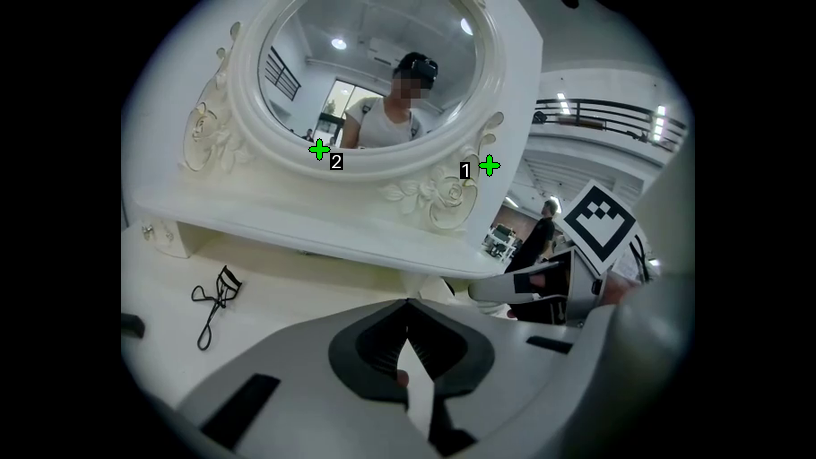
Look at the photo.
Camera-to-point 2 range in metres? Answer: 0.16
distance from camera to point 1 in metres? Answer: 0.30
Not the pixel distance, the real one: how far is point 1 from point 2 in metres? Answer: 0.37
